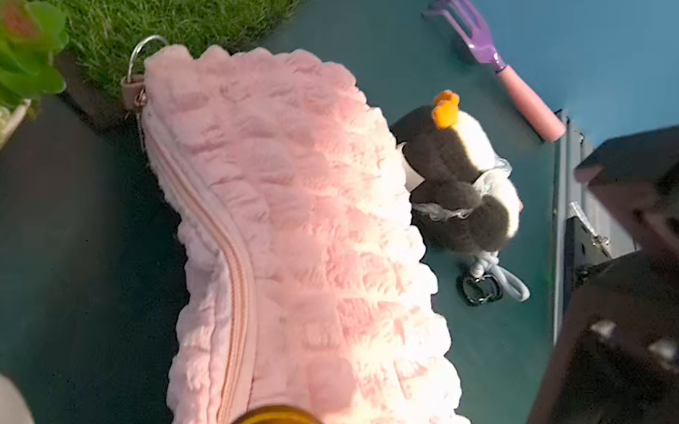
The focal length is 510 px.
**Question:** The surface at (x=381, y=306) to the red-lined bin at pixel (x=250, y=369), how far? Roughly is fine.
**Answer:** I can't spot any red-lined bin.

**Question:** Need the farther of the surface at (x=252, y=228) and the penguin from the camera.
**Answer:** the penguin

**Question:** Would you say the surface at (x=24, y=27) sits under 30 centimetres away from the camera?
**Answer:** yes

